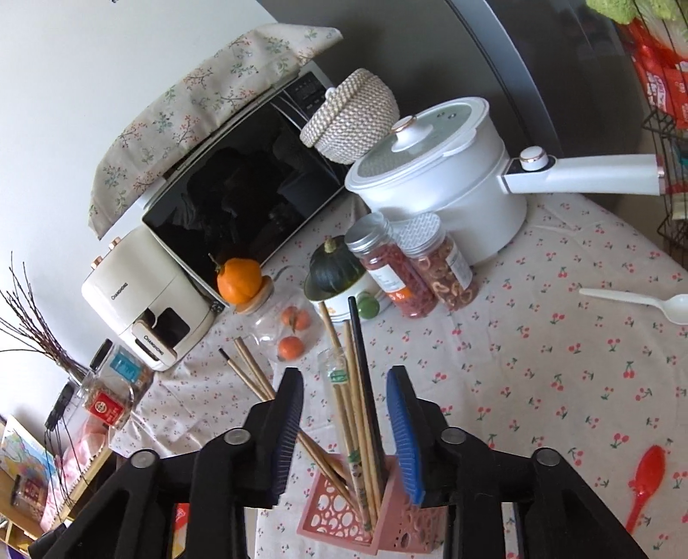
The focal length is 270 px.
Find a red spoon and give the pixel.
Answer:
(642, 482)

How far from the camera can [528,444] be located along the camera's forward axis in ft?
0.74

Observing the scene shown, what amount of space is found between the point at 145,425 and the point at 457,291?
2.434 feet

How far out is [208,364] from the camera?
0.66 meters

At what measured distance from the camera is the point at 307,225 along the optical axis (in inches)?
27.51

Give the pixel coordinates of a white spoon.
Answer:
(637, 299)

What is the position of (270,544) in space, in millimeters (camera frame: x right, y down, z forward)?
(-94, 323, 295)

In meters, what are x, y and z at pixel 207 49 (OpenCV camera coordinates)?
(-0.422, -0.735, 0.693)

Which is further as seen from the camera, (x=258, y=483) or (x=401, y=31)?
(x=401, y=31)

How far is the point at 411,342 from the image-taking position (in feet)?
1.35

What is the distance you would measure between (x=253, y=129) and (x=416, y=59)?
38.3 cm

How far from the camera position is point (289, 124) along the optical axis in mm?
570

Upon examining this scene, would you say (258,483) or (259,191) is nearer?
(258,483)

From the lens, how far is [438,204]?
0.36m

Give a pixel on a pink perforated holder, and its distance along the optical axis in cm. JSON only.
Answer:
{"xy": [339, 520], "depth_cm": 22.1}

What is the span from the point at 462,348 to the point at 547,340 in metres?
0.10

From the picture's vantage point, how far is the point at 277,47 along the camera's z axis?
1.572 feet

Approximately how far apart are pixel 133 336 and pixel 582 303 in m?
0.81

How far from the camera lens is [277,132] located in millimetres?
567

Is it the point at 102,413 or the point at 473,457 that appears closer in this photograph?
the point at 473,457

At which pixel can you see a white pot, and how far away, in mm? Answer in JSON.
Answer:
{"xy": [434, 188], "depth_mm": 346}
